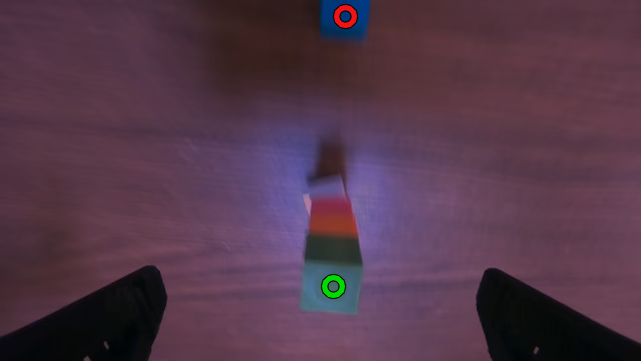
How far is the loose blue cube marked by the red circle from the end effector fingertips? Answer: 0.138 m
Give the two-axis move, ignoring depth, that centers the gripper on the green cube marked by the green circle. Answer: 0.005 m right, then 0.032 m down
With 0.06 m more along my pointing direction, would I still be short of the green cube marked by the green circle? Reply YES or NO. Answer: NO
